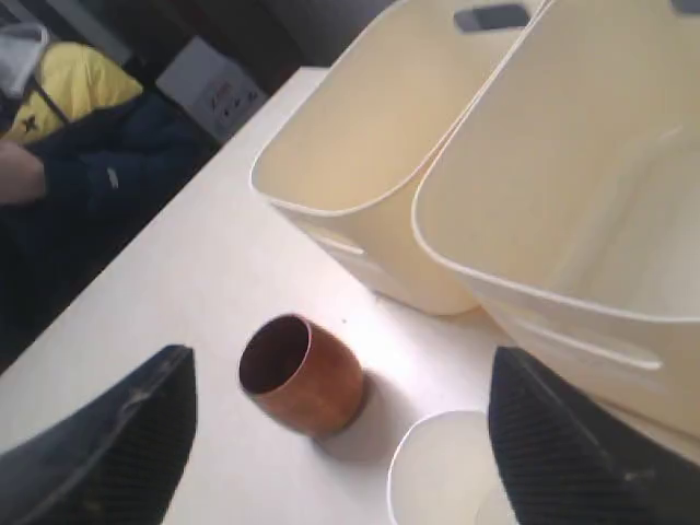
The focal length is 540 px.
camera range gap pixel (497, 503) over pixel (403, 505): 46 millimetres
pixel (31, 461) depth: 72 millimetres
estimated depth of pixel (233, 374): 501 millimetres
